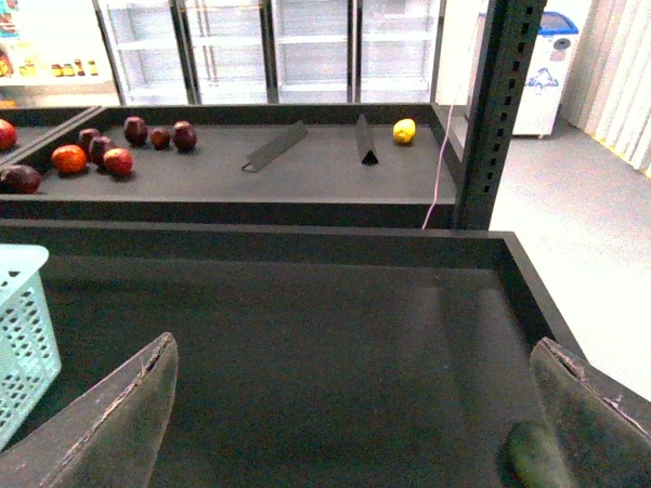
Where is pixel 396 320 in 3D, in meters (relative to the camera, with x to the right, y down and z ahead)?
(0.114, 0.124, 0.692)

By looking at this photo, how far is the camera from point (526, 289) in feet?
2.185

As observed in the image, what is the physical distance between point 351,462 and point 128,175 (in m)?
1.008

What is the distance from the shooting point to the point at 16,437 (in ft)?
1.648

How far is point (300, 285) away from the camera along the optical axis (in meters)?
0.773

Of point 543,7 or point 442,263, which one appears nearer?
point 543,7

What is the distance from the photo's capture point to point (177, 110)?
1531 millimetres

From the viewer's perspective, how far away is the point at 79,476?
0.064 meters

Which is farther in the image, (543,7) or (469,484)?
(543,7)

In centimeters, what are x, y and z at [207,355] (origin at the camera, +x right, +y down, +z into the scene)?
(-17.4, 16.5, 62.8)

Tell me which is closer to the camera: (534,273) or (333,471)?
(333,471)

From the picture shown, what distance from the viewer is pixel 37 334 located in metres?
0.524

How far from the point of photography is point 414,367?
0.608 metres

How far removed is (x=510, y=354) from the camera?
0.630 metres

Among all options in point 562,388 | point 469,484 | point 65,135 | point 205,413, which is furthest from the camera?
point 65,135

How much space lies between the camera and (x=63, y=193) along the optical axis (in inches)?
43.44

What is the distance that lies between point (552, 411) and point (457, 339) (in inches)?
23.42

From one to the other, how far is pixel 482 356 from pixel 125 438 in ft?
2.048

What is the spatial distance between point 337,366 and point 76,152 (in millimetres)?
1042

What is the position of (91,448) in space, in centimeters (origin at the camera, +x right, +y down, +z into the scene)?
(-3.7, 3.2, 6.6)

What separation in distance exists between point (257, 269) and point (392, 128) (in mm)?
885

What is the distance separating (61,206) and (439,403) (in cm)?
87.8

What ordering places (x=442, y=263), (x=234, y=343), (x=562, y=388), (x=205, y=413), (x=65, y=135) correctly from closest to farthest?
(x=562, y=388)
(x=205, y=413)
(x=234, y=343)
(x=442, y=263)
(x=65, y=135)
